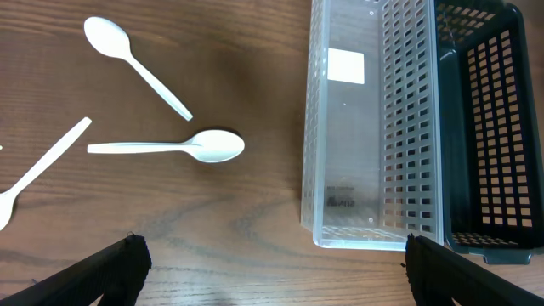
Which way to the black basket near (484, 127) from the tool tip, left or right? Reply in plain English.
Hmm, right.
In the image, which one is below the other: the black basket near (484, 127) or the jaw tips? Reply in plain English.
In the image, the jaw tips are below the black basket near (484, 127).
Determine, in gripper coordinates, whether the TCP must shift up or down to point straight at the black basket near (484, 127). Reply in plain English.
Shift down.
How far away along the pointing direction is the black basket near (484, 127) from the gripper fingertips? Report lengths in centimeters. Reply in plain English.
Around 26.7 centimeters to go.
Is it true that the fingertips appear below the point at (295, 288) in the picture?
No.
